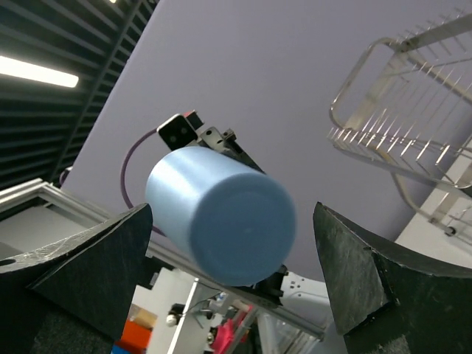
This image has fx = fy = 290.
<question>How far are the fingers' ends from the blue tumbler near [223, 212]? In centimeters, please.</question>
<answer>~0.7 centimeters</answer>
